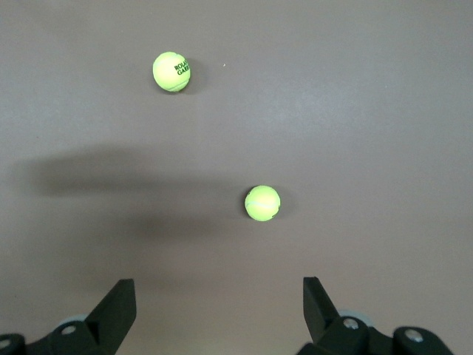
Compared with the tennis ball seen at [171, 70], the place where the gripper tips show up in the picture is lower.
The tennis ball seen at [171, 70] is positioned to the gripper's left.
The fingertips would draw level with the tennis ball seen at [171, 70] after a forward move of 36.5 centimetres.
